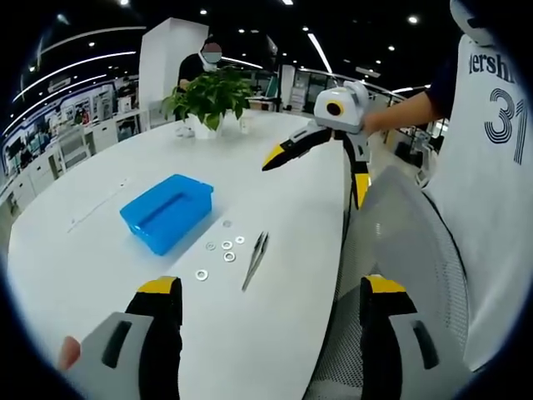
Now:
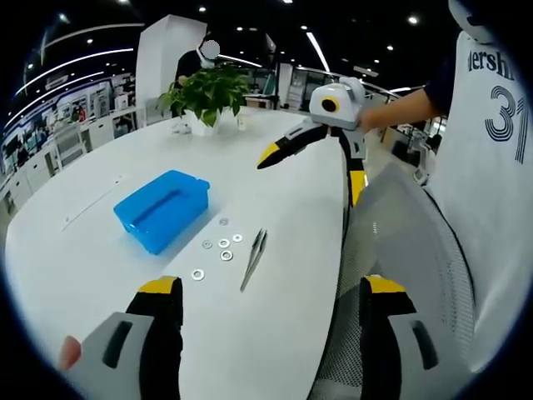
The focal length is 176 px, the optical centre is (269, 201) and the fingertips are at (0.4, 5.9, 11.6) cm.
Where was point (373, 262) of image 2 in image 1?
[372, 265]
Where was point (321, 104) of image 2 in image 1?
[326, 108]
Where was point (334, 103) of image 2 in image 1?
[339, 107]
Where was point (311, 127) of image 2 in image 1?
[316, 130]
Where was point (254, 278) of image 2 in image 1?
[255, 279]
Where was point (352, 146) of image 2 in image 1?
[356, 149]
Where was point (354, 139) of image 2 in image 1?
[358, 142]
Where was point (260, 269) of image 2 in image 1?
[261, 270]
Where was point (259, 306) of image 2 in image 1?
[260, 306]
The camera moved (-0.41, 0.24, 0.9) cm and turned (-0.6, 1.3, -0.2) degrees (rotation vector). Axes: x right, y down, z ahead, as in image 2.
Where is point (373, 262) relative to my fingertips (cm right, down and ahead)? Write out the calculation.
In image 1: (372, 265)
Lens distortion: too large to triangulate
Depth: about 26.0 cm
Right of the camera: about 18.6 cm
Down from the camera: about 11.0 cm
From the fingertips = (right, down, depth) - fingertips = (18.6, 11.0, 26.0) - (0.4, 5.9, 11.6) = (18.2, 5.1, 14.4) cm
Is that point where the fingertips would close? no
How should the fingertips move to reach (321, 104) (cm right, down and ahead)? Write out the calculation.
In image 1: (326, 108)
Lens distortion: too large to triangulate
Depth: about 22.7 cm
Right of the camera: about 7.9 cm
Down from the camera: about -14.5 cm
From the fingertips = (right, down, depth) - fingertips = (7.9, -14.5, 22.7) - (0.4, 5.9, 11.6) = (7.5, -20.4, 11.1) cm
Is that point where the fingertips would close? no
